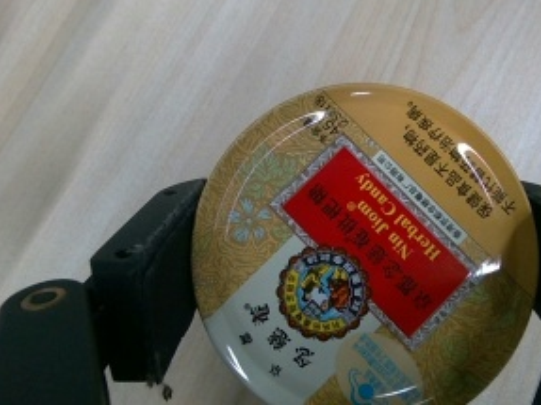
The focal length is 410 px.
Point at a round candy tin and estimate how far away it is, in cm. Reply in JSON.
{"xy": [366, 240], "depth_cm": 7.8}
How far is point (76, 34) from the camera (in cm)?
14.1
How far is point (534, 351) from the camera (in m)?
0.13
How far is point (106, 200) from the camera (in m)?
0.13
